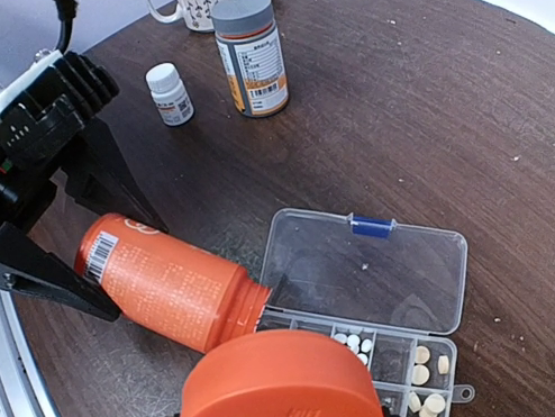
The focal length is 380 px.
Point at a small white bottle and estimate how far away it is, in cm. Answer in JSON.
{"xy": [171, 92], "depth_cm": 33.4}
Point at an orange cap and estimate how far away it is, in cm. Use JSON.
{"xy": [281, 409], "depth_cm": 7.3}
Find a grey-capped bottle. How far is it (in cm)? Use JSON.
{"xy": [251, 55], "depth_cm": 28.9}
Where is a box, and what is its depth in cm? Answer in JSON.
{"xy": [461, 390], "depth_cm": 19.8}
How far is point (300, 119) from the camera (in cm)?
34.2
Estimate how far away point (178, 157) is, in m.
0.340
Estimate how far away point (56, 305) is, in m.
0.276
